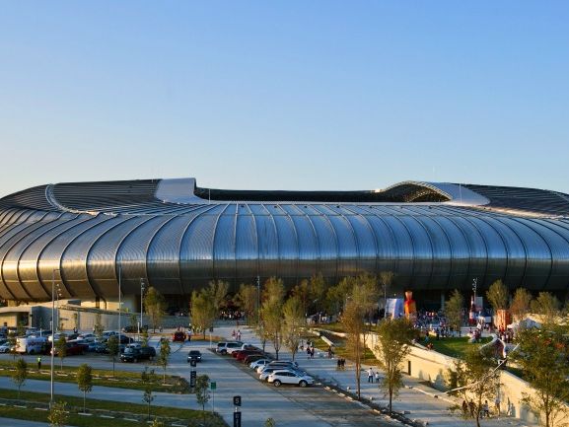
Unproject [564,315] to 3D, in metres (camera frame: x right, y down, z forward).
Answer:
(21.91, 7.96, 64.44)

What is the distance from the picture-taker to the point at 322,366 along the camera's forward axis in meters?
58.4

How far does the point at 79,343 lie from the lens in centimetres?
6366

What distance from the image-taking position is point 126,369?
53.7 m

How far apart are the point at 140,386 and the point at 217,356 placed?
1750 cm

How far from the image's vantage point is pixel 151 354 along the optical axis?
2330 inches

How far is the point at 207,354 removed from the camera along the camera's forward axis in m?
64.1

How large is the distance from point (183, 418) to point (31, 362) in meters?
24.3

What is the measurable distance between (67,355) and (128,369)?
30.5ft

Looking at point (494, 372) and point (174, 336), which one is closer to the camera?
point (494, 372)

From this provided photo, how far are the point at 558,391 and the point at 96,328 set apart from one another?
45081mm

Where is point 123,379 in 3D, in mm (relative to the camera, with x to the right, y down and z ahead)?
(-9273, 9572, 48460)

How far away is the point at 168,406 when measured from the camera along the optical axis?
39.5 metres

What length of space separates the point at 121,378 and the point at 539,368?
25494 millimetres

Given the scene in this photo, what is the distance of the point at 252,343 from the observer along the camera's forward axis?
73.2 metres

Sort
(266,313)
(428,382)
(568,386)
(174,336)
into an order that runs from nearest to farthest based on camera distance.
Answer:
(568,386) < (428,382) < (266,313) < (174,336)

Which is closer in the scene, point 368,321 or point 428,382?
point 428,382

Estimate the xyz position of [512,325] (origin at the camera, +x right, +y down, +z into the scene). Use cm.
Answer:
(1951, 964, 7071)

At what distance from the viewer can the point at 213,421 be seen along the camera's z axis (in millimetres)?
35663

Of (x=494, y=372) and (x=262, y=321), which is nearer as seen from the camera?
(x=494, y=372)

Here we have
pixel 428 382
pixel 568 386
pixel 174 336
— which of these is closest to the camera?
pixel 568 386

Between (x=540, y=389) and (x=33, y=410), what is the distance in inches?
865

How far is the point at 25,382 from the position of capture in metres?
46.4
